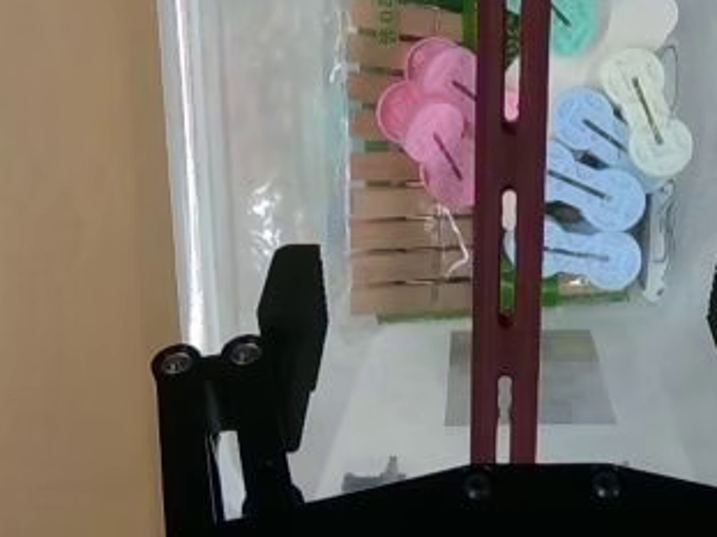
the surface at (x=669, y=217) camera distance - 359 mm
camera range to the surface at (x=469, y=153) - 326 mm
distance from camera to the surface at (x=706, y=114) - 351 mm
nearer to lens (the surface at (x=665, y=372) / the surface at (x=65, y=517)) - the surface at (x=665, y=372)
